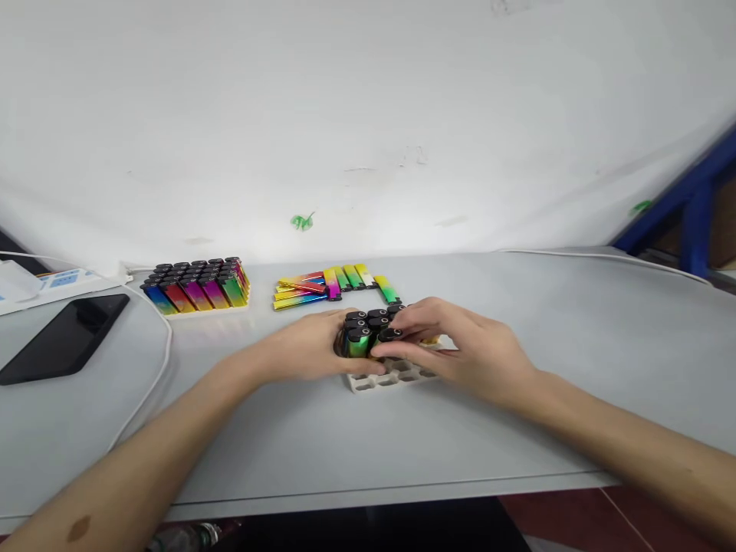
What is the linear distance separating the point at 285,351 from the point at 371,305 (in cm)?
18.0

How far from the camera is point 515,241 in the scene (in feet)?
1.745

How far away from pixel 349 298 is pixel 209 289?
0.195m

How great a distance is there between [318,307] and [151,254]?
13.71 inches

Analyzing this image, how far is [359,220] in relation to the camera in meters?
0.434

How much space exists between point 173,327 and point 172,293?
0.067m

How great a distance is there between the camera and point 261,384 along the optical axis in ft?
0.606

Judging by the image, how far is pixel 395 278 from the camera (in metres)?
0.537

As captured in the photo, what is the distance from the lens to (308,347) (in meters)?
0.208

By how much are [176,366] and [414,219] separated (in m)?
0.455

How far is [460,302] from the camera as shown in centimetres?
56.0

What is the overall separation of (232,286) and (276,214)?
19.2 cm

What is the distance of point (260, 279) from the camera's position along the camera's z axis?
1.361ft

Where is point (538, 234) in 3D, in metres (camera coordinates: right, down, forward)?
(0.316, -0.105, 0.530)

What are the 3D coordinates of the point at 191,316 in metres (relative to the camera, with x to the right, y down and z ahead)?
(-0.250, 0.076, 0.307)

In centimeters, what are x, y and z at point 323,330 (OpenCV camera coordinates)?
(-4.2, 6.8, 22.6)

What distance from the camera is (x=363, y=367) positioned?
0.758ft

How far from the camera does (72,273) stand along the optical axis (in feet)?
1.122
